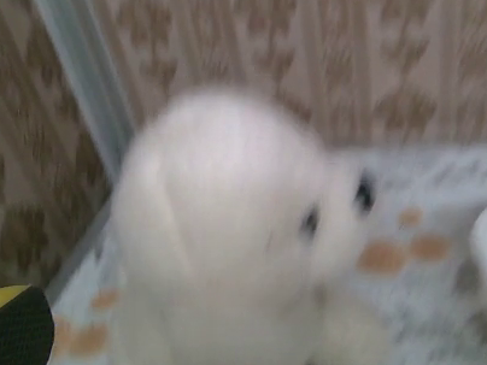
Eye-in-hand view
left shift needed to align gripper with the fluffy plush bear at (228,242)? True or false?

true

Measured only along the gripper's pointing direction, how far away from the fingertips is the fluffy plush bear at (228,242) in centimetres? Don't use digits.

eight centimetres

